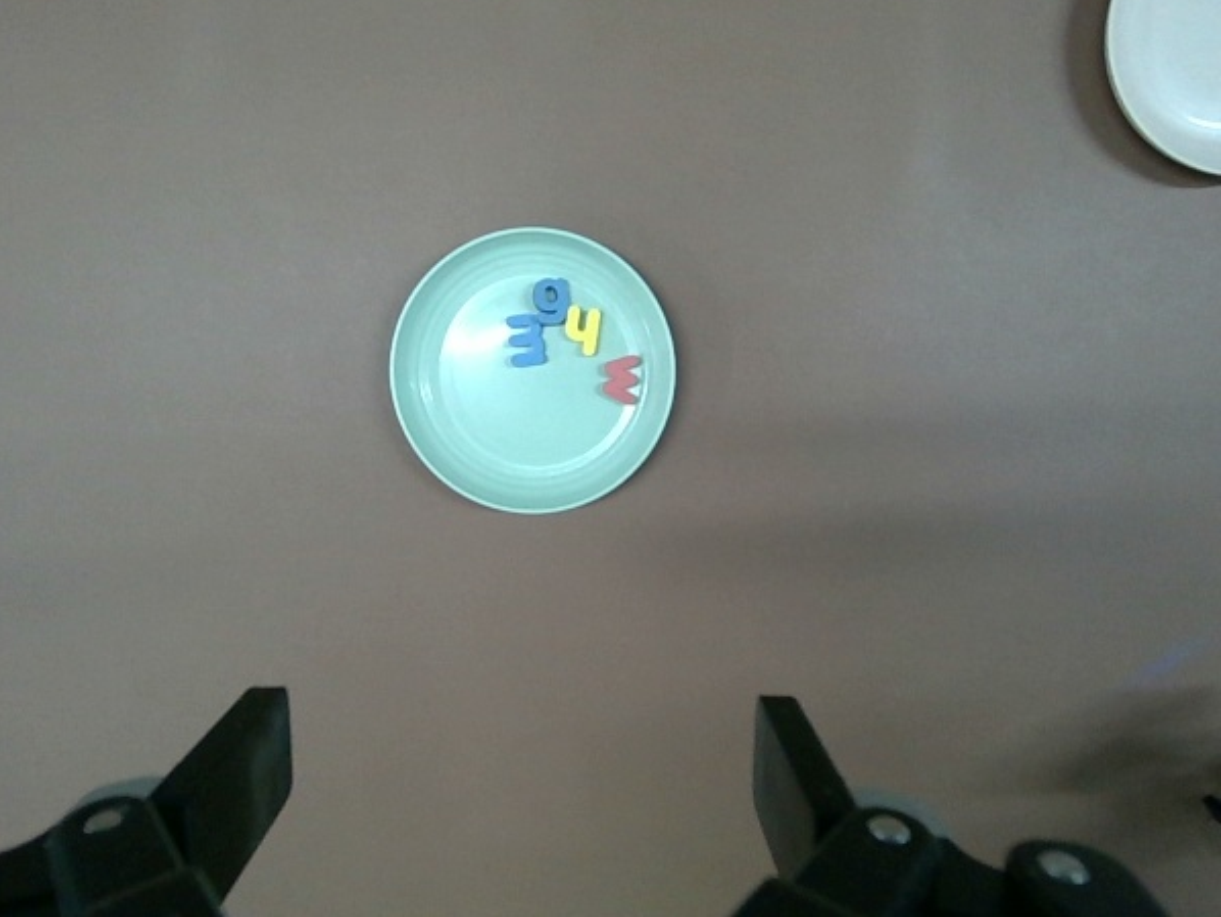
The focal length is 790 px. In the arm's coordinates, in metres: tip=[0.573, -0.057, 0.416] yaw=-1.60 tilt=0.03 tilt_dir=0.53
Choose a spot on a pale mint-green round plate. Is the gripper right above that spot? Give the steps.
Pale mint-green round plate: at (523, 438)
Spot straight below the gripper: (569, 485)
Error right in the image ≈ -0.033 m
Error up in the image ≈ 0.034 m
Image right, in the arm's axes = (cos(yaw), sin(yaw)) = (cos(-1.60), sin(-1.60)) = (-0.029, -1.000)
Image up, in the arm's axes = (-sin(yaw), cos(yaw)) = (1.000, -0.029)
Move = error right * image right + error up * image up = -0.033 * (-0.029, -1.000) + 0.034 * (1.000, -0.029) = (0.035, 0.032) m
Target = tip + move = (0.573, -0.057) + (0.035, 0.032) = (0.608, -0.025) m
Distance to move = sqrt(0.035^2 + 0.032^2) = 0.047 m
Lined up (within 0.02 m)? 0.047 >= 0.02, so no
